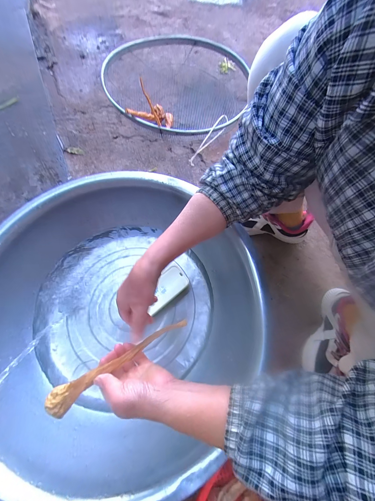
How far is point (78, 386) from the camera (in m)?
0.295
